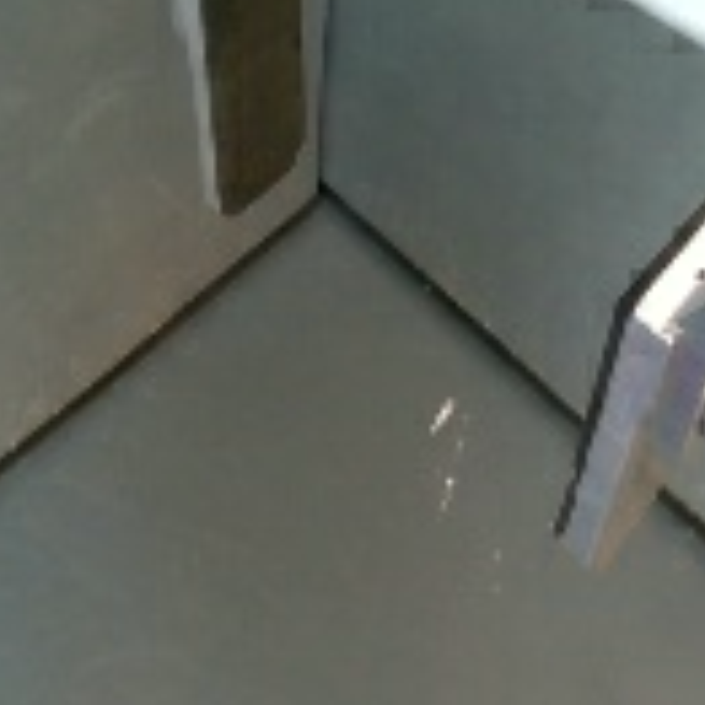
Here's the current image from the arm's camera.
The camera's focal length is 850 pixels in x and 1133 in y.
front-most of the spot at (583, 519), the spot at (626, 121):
spot at (583, 519)
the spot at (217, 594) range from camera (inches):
13.0
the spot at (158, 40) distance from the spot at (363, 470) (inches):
6.9
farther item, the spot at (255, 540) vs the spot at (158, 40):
spot at (158, 40)
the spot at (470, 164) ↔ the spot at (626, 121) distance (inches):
2.8
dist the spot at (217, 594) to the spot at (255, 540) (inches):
0.9
